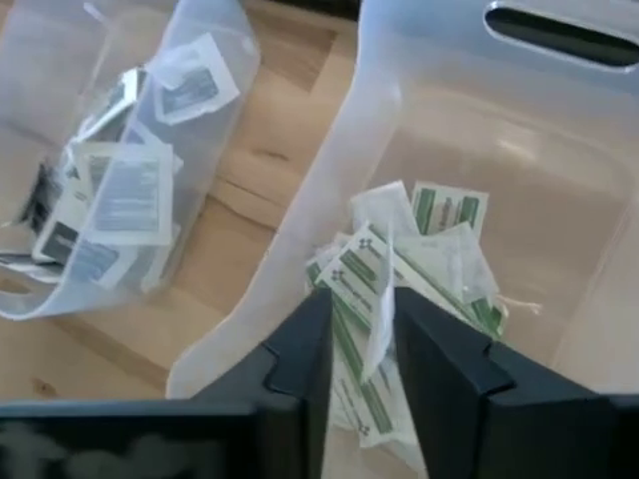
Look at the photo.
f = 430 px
Q: Estimate the distance from the camera to the surface at 337,248.
1. 10.6 cm
2. 20.5 cm
3. 2.8 cm
4. 5.4 cm
A: 2.
Q: What is the depth value of the surface at 499,246?
1. 40.9 cm
2. 20.3 cm
3. 10.0 cm
4. 82.5 cm
A: 2.
Q: Checking: how far is the surface at 585,149 from my camera right now?
1. 38.6 cm
2. 19.9 cm
3. 75.1 cm
A: 2.
